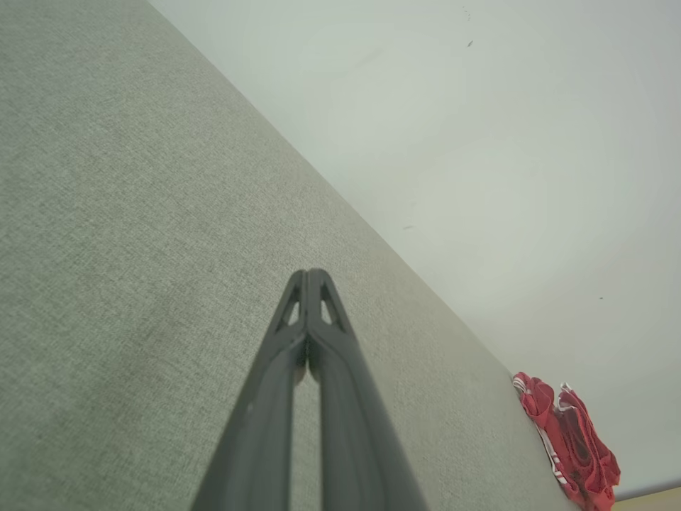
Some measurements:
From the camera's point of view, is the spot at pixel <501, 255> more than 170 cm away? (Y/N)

N.

